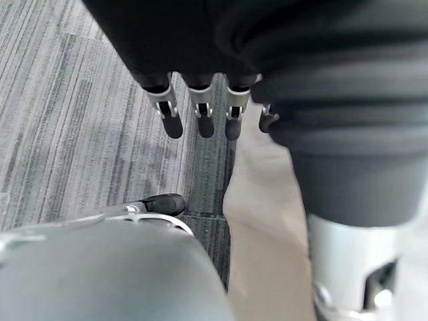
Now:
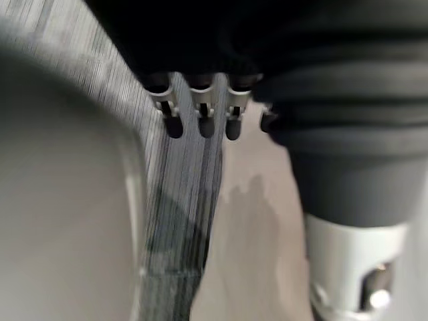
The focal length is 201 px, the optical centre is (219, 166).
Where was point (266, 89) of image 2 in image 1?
on the gripper
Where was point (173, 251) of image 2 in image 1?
[208, 196]
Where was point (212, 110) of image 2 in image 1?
on the gripper
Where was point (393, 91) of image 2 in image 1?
on the gripper
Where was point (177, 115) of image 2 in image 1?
on the gripper
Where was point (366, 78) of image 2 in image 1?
on the gripper
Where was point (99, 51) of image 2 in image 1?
hidden
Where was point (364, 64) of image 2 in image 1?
on the gripper
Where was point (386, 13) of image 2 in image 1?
on the gripper
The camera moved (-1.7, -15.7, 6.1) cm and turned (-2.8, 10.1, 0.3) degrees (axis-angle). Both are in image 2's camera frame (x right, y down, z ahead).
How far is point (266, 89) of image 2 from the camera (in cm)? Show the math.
In image 1: it moves with the camera, so can't triangulate
Estimated depth: about 6.1 cm
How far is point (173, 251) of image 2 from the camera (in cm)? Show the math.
In image 1: (208, 196)
Lens distortion: small
Corrected for the turn = (208, 196) rotated by (2.8, -10.1, -0.3) degrees = (172, 187)
Shift in y = 187 - 251 = -64 px
Pixels from centre = 187 - 166 = 21 px
Depth = (focal length * move down - pixels from centre * move ahead) / shift = (201 * (-15.7) - 21 * 6.1) / (-64) = (-3155.7 - 128.1) / (-64) = -3283.8 / (-64) = 51.3 cm
